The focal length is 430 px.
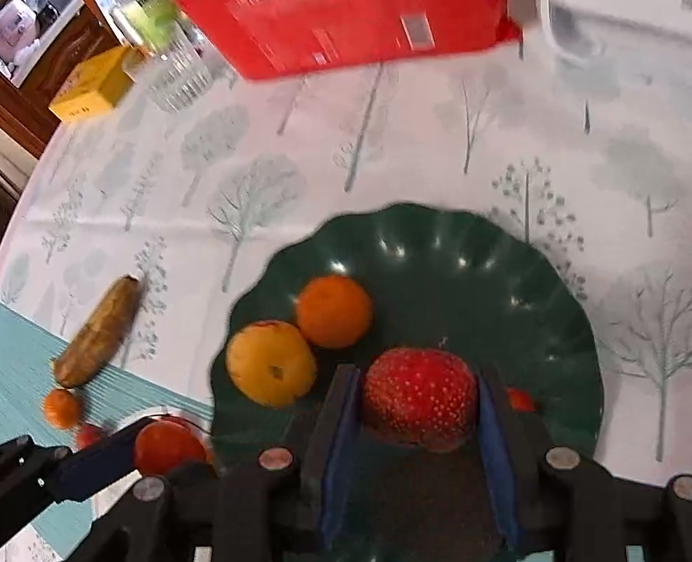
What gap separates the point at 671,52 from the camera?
23.7cm

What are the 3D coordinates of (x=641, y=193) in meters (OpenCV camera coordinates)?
(0.204, -0.061, 0.242)

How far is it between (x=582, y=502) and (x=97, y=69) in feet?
2.490

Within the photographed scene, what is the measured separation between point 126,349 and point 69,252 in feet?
0.623

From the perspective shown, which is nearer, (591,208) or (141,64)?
(591,208)

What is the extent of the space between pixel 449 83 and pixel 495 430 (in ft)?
1.069

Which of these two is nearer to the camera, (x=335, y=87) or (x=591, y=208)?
(x=591, y=208)

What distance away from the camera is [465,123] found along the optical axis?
1.034 feet

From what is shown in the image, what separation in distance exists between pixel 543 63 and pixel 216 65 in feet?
1.259

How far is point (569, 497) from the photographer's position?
0.064 metres

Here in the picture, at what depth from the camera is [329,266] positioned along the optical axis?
28.8cm

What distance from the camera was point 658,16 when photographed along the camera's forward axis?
0.641 feet

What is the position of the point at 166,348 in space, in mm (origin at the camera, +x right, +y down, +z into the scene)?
(-154, 57, 338)

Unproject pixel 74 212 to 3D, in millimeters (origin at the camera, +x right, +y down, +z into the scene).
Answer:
(-362, -83, 477)

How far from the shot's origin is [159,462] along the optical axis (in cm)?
14.9

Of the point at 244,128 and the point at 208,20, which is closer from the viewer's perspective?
the point at 208,20

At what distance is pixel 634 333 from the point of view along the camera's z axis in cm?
21.6

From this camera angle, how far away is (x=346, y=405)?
0.344 ft

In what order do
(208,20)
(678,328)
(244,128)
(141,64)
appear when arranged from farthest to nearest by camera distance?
1. (141,64)
2. (244,128)
3. (208,20)
4. (678,328)

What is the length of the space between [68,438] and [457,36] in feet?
1.751

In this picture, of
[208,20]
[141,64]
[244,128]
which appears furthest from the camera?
[141,64]

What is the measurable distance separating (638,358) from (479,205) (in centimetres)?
15.0

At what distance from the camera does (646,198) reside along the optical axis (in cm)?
24.0
